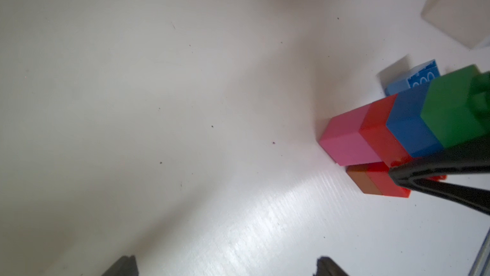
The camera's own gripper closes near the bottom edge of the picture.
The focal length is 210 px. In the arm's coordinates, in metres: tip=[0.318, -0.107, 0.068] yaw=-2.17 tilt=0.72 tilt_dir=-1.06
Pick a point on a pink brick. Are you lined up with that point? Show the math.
Pink brick: pixel (342, 142)
Spot straight below the gripper: (196, 237)
Error right in the image: about 0.115 m
Error up in the image: about 0.065 m
Image right, in the arm's axes = (cos(yaw), sin(yaw)) = (cos(-2.17), sin(-2.17)) = (-0.564, -0.826)
Image up, in the arm's axes = (-sin(yaw), cos(yaw)) = (0.826, -0.564)
Move = error right * image right + error up * image up = 0.115 * (-0.564, -0.826) + 0.065 * (0.826, -0.564) = (-0.011, -0.132) m
New position = tip + move = (0.318, -0.107) + (-0.011, -0.132) = (0.307, -0.239) m
Length of the move = sqrt((-0.011)^2 + (-0.132)^2) = 0.132 m
Lined up (within 0.02 m)? 0.132 >= 0.02, so no
